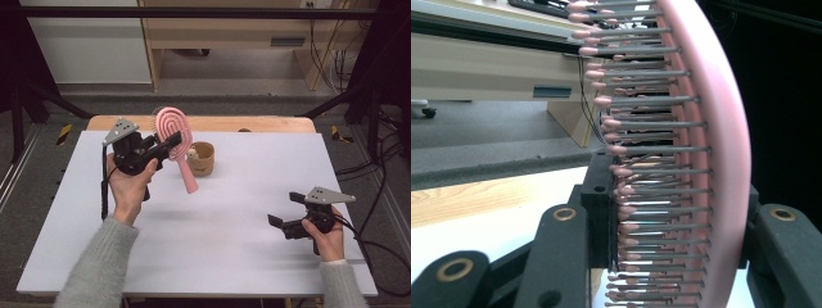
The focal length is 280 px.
- Is the pink brush at (713, 148) nearer to the camera than the surface at (567, 81), or the other way round?
= pink brush at (713, 148)
- Between the surface at (809, 86) and the surface at (550, 104), which is nearer the lens?
= surface at (809, 86)
- How far back from the lens is the surface at (730, 204) (m)?
= 0.071
- Tell me the distance from the viewpoint to the surface at (533, 158). In m, please.
= 1.613
- Please tell me the depth of the surface at (425, 64) as seen from the camera. In m, please.
= 1.155
- Give me the range from the camera to the surface at (819, 15). In m, please.
= 0.977
